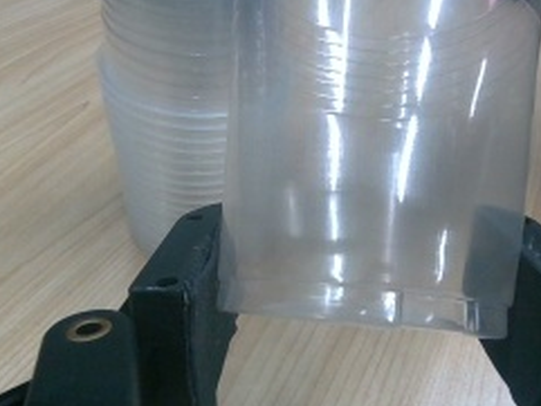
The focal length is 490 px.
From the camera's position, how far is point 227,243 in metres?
0.088

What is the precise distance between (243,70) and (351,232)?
0.033m

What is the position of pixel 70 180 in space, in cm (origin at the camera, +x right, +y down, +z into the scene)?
(-10.6, -1.2, 27.0)

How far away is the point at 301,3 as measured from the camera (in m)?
0.078

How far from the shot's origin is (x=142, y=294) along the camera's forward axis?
7.4cm

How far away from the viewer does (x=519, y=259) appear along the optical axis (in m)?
0.080

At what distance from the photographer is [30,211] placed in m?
0.252

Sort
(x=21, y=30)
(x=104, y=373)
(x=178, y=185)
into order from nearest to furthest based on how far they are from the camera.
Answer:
1. (x=104, y=373)
2. (x=178, y=185)
3. (x=21, y=30)

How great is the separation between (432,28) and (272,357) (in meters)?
0.160

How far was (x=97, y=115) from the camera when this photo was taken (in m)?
0.311

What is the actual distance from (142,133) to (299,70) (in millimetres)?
107

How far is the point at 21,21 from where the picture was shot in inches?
15.06

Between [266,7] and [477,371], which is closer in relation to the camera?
[266,7]

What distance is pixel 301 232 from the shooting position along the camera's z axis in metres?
0.080

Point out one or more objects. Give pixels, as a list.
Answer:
- clear plastic cup (382, 140)

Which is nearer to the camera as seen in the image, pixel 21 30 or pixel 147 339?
pixel 147 339

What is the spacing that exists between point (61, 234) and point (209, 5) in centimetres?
14.6

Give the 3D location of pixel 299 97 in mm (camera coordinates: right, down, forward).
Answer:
(5, -17, 80)
